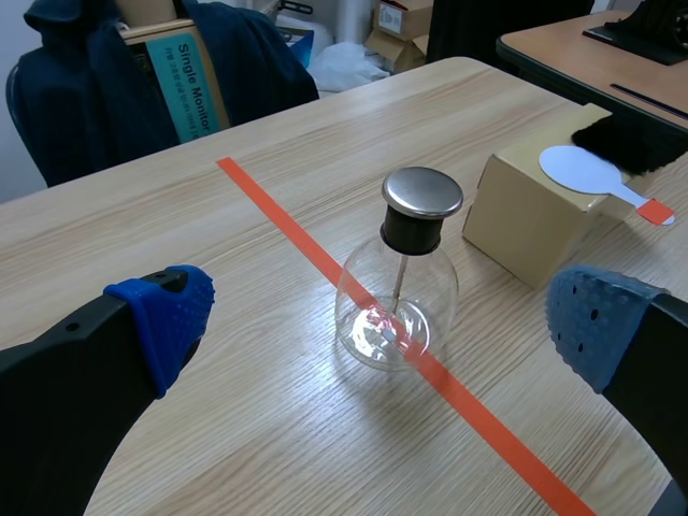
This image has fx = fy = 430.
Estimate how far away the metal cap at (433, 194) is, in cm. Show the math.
True size ≈ 4.7 cm
Opposite edges: (383, 188), (462, 198)
Size in the image = √((462 - 383)² + (198 - 188)²) = 80 px
Distance = focal length × true size / size in the image = 430 × 4.7 / 80 = 25.3 cm
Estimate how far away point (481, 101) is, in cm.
65.1
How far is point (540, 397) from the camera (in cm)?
33.2
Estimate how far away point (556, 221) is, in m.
0.353
